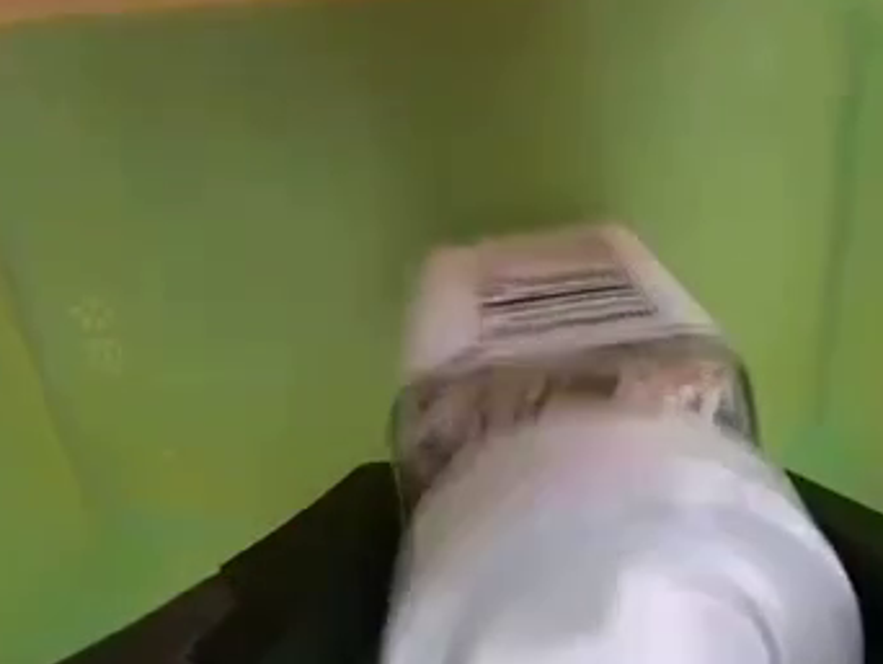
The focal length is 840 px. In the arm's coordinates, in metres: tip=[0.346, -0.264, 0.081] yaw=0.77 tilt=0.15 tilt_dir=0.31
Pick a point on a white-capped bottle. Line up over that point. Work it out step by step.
White-capped bottle: pixel (577, 381)
Going straight down, the gripper lands at: (579, 501)
Offset right in the image ≈ -0.004 m
Offset up in the image ≈ 0.023 m
Image right, in the arm's axes = (cos(yaw), sin(yaw)) = (cos(0.77), sin(0.77)) = (0.718, 0.696)
Image up, in the arm's axes = (-sin(yaw), cos(yaw)) = (-0.696, 0.718)
Move = offset right * image right + offset up * image up = -0.004 * (0.718, 0.696) + 0.023 * (-0.696, 0.718) = (-0.019, 0.014) m
Target = tip + move = (0.346, -0.264) + (-0.019, 0.014) = (0.327, -0.250) m
Length of the move = sqrt((-0.019)^2 + 0.014^2) = 0.024 m
Lined up before moving (within 0.02 m)? 0.024 >= 0.02, so no
